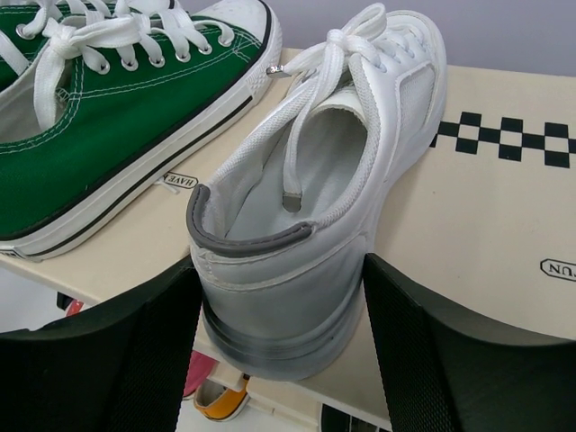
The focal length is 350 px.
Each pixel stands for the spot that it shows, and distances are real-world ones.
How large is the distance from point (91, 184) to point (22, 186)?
30 millimetres

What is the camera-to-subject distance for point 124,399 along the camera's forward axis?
7.3 centimetres

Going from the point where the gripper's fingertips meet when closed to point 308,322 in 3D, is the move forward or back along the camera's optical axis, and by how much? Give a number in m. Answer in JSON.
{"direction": "back", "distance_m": 0.024}

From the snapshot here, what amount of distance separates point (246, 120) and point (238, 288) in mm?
176

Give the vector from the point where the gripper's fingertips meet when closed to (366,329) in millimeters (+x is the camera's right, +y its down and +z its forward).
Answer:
(38, 33, 8)

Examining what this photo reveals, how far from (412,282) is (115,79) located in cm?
19.4

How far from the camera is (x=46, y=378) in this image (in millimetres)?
53

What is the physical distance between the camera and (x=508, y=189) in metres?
0.196

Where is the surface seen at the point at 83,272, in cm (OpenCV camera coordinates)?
(-11.4, 3.1, 19.3)

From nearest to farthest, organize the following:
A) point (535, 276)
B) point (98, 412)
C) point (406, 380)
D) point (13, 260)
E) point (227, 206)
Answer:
point (98, 412) < point (406, 380) < point (227, 206) < point (535, 276) < point (13, 260)

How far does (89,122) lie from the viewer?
0.193 meters

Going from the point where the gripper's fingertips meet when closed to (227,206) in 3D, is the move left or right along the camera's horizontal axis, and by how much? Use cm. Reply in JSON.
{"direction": "left", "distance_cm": 2.0}

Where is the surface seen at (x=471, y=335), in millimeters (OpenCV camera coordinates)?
(33, 22, 64)

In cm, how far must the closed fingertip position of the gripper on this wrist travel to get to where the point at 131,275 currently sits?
9.2

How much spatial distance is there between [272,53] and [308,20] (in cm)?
12.0

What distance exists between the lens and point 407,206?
197mm

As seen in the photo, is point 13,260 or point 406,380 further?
point 13,260

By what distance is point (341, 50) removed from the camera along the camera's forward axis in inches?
5.49

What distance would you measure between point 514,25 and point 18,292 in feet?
2.926

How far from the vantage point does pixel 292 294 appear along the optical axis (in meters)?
0.109

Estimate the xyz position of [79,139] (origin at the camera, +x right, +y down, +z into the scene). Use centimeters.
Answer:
(-11.3, -4.1, 18.9)

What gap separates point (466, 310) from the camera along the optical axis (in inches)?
3.44

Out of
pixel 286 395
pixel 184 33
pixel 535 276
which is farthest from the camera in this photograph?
pixel 286 395

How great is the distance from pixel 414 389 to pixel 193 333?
0.075m

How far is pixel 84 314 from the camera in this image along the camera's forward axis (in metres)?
0.082

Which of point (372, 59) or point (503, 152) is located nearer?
point (372, 59)

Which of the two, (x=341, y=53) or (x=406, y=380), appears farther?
(x=341, y=53)
